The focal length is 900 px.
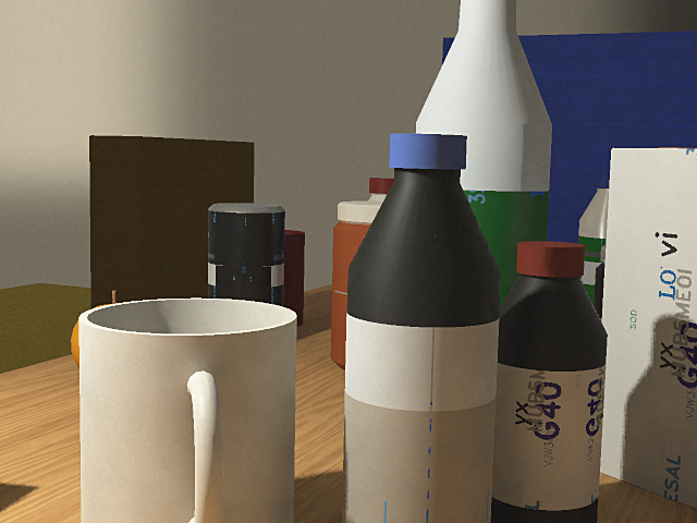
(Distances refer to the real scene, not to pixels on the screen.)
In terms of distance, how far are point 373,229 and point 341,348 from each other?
359 millimetres

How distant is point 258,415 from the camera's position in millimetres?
352

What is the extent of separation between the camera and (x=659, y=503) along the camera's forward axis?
0.438 meters

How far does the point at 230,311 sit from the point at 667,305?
0.213m

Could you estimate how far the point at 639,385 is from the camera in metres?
0.456

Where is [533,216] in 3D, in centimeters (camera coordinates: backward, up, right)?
(-48.0, 2.4, 9.9)

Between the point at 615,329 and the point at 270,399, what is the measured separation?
0.205 metres

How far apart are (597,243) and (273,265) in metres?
0.336

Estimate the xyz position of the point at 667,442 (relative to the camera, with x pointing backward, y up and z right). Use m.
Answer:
(-0.443, -0.090, 0.159)

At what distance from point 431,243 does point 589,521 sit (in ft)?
0.523

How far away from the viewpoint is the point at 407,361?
0.331 metres

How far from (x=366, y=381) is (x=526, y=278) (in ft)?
0.327

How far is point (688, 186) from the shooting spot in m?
0.426

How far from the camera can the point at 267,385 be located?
0.354 m

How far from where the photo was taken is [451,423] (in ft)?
1.098

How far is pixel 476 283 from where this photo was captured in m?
0.333

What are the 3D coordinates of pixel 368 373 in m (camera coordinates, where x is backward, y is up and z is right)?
(-0.340, -0.042, 0.008)

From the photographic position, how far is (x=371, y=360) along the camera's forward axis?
1.110 feet
